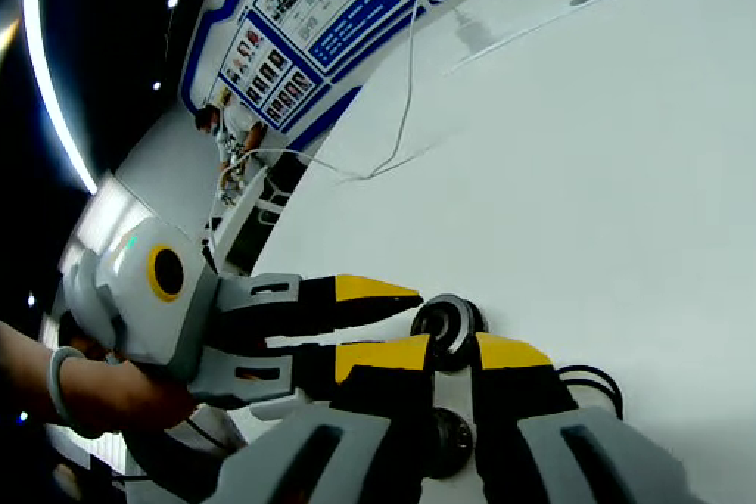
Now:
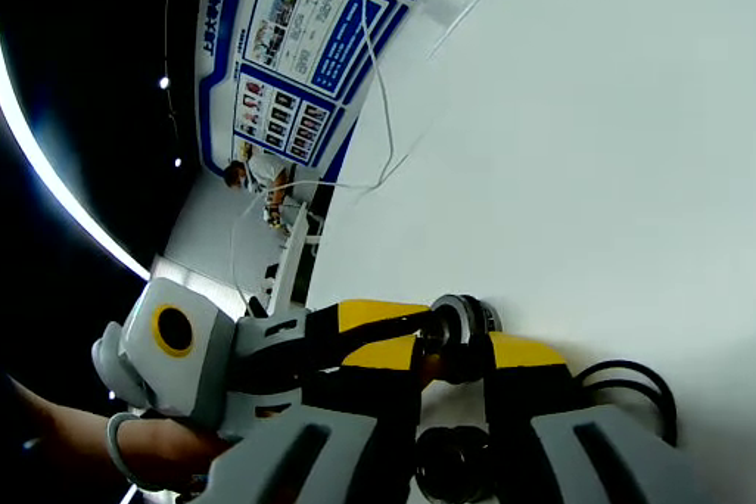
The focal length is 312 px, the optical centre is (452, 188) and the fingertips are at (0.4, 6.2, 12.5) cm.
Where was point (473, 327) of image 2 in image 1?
[471, 327]
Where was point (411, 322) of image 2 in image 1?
[403, 303]
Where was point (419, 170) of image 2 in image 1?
[419, 174]
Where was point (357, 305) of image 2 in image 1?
[353, 280]
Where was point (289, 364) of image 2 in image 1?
[274, 327]
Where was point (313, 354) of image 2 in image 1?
[301, 320]
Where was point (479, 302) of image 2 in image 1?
[473, 304]
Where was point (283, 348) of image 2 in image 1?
[269, 309]
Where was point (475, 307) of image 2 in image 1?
[473, 309]
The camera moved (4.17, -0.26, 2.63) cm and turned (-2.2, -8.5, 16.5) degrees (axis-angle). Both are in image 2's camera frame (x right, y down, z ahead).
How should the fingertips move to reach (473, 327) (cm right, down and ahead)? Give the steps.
Same point in image 1: (471, 327)
Lens distortion: small
Corrected for the turn = (471, 327) rotated by (2.2, 8.5, -16.5) degrees = (555, 299)
Disparity in x = 555 - 473 = 82 px
Pixels from centre = 555 - 452 = 103 px
Depth = (focal length * move right - pixels from centre * move ahead) / disparity = (312 * 4.17 - 103 * 2.63) / 82 = (1301.04 - 270.89) / 82 = 1030.15 / 82 = 12.6 cm
Right of the camera ~ 0.9 cm
Down from the camera ~ 6.0 cm
Offset = (right, down, depth) - fingertips = (0.9, 6.0, 12.6) - (0.4, 6.2, 12.5) = (0.5, -0.2, 0.1) cm
Between the fingers? yes
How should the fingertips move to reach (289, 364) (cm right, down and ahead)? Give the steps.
Same point in image 1: (274, 327)
Lens distortion: too large to triangulate
Depth by eye ~ 13.2 cm
Right of the camera ~ -8.8 cm
Down from the camera ~ 9.5 cm
Offset = (right, down, depth) - fingertips = (-8.8, 9.5, 13.2) - (0.4, 6.2, 12.5) = (-9.2, 3.3, 0.7) cm
Between the fingers? no
